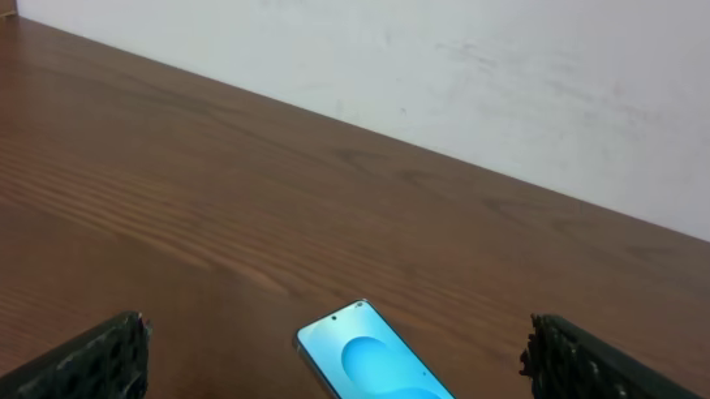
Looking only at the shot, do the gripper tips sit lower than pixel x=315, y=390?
no
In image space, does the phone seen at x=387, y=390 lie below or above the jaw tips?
below
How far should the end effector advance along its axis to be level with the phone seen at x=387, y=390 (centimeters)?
11.1 centimeters
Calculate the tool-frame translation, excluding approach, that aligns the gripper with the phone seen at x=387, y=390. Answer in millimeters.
32 millimeters to the right, 158 millimeters down
